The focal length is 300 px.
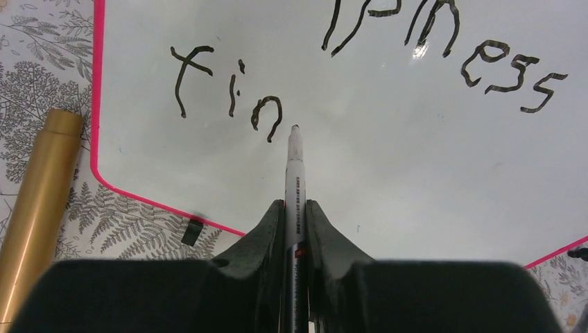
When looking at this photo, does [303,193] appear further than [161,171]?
No

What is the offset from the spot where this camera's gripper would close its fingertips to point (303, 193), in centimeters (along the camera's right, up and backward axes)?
(0.4, 0.7, 1.0)

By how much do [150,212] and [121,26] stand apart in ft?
0.59

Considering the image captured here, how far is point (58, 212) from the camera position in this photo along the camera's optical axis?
0.25 metres

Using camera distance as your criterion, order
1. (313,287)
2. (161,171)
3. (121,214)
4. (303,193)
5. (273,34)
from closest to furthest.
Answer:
(313,287) → (303,193) → (273,34) → (161,171) → (121,214)

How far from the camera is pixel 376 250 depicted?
12.22 inches

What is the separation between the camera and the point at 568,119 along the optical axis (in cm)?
19.5

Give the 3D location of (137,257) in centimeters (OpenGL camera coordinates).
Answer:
(-15.6, -8.6, -29.1)

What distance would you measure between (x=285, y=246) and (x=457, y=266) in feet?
0.28

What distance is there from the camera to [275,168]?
240 millimetres

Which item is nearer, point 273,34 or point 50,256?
point 273,34

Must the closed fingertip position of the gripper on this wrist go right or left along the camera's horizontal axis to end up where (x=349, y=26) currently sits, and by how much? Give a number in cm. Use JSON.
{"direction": "right", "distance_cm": 3.0}

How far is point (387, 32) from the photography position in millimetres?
166

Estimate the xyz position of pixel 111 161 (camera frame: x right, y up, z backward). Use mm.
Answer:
(-151, 7, -243)

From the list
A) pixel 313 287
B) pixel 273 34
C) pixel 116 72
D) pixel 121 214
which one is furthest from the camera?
pixel 121 214

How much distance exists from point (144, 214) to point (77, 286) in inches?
11.51

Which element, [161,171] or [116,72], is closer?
[116,72]

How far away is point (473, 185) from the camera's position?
0.24 m

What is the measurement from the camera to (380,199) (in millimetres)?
258

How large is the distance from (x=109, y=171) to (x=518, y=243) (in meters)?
0.38

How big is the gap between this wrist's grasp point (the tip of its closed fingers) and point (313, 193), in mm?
110

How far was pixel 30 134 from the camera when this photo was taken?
0.874ft

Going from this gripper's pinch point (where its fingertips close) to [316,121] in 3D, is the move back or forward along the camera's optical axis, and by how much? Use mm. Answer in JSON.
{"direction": "forward", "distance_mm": 58}

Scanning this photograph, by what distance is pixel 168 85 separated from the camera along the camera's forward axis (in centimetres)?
19.5

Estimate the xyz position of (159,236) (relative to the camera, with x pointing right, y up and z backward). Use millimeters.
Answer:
(-137, -67, -297)

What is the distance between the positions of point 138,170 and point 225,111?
10.2 centimetres
